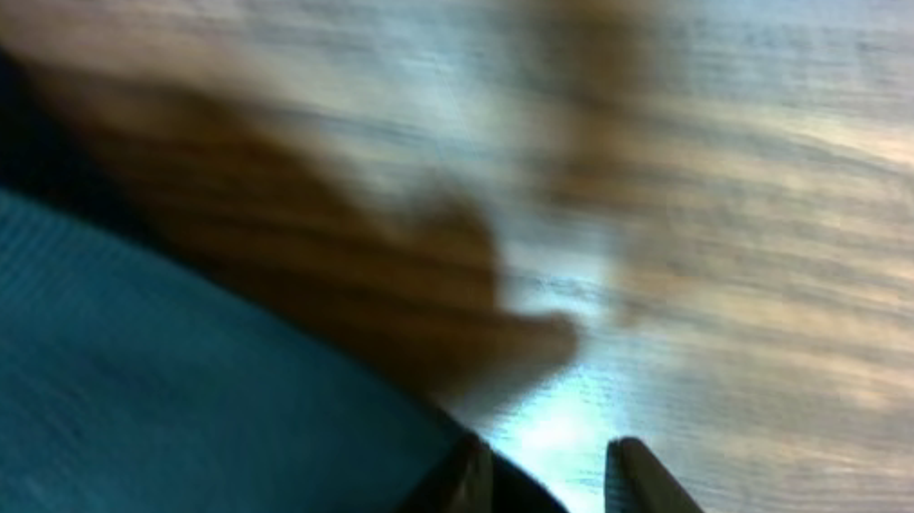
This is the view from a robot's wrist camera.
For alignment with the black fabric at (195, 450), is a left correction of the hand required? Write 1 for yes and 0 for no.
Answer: 1
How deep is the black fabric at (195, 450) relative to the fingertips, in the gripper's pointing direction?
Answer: 13 millimeters.
